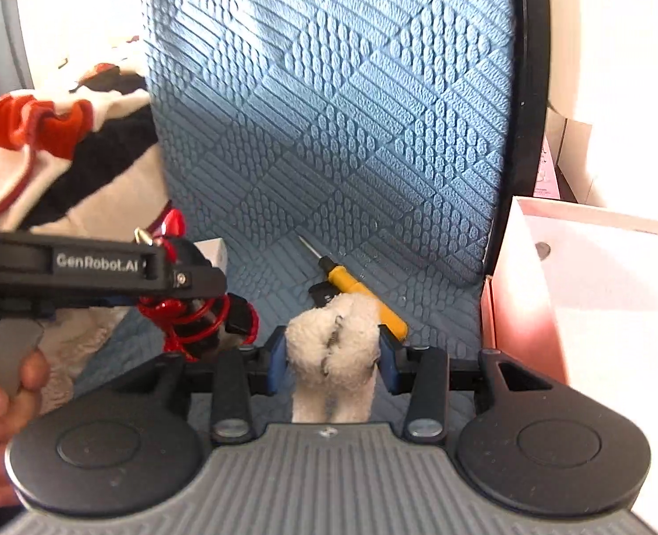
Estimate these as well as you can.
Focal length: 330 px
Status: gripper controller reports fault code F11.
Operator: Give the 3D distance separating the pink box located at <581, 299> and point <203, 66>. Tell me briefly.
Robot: roughly 17.1 inches
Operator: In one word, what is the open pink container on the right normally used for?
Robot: Storage
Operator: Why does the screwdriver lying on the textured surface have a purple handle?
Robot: The screwdriver's handle is actually yellow-orange with black, not purple.
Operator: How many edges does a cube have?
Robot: Twelve edges
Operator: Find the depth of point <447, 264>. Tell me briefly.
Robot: Its depth is about 11.9 inches.
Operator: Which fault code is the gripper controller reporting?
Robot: The gripper controller is reporting fault code F11.
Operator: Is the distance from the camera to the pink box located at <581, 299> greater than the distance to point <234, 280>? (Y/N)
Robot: N
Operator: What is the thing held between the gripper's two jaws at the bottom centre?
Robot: A fluffy white plush item
